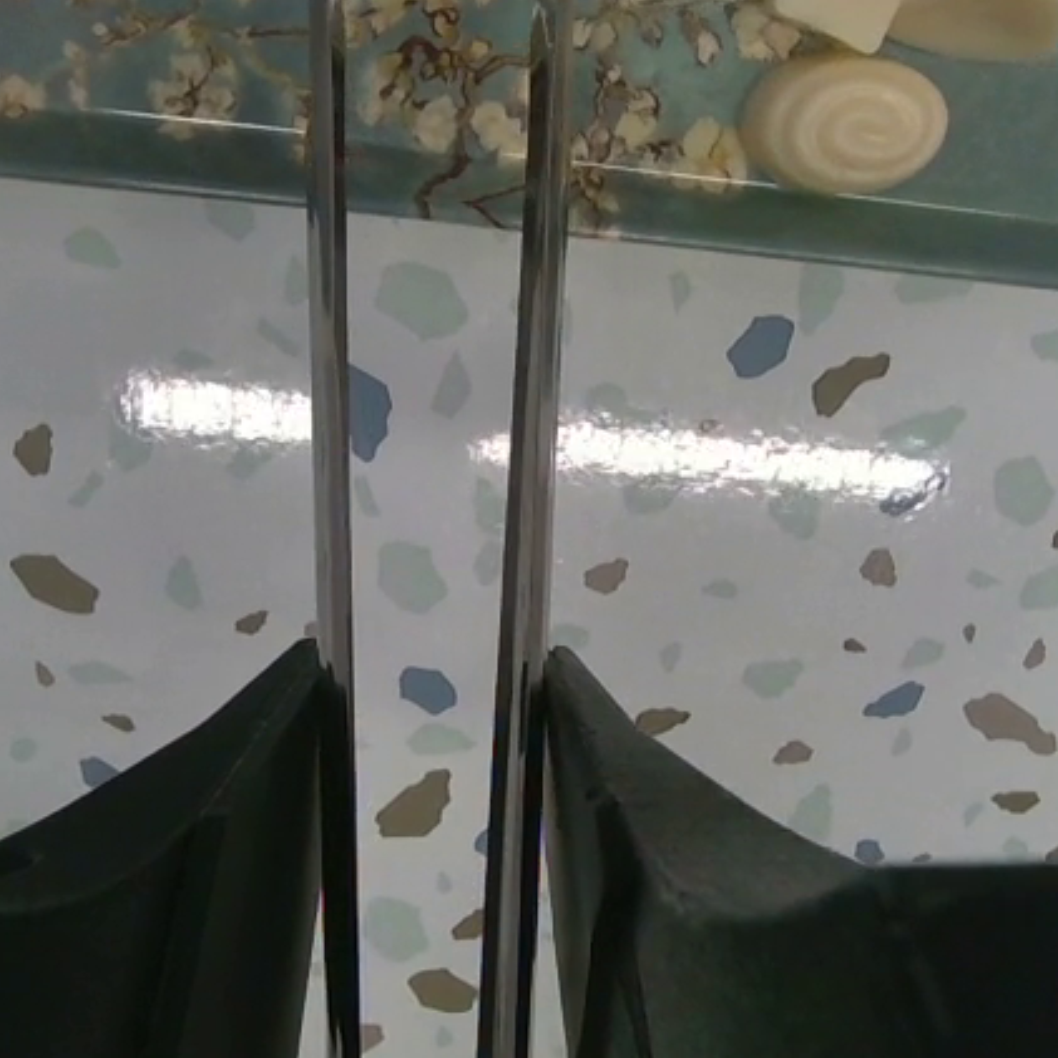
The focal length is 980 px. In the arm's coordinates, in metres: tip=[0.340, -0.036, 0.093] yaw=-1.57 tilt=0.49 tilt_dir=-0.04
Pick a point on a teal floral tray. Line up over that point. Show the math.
Teal floral tray: pixel (106, 36)
Where the gripper would land: (440, 482)
Gap right in the picture ≈ -0.063 m
Gap up in the picture ≈ 0.092 m
Picture right, in the arm's axes = (cos(yaw), sin(yaw)) = (cos(-1.57), sin(-1.57)) = (0.001, -1.000)
Picture up, in the arm's axes = (-sin(yaw), cos(yaw)) = (1.000, 0.001)
Move = gap right * picture right + gap up * picture up = -0.063 * (0.001, -1.000) + 0.092 * (1.000, 0.001) = (0.092, 0.063) m
New position = tip + move = (0.340, -0.036) + (0.092, 0.063) = (0.432, 0.027) m
Distance to move = sqrt(0.092^2 + 0.063^2) = 0.112 m
Already lined up (within 0.02 m)? 0.112 >= 0.02, so no
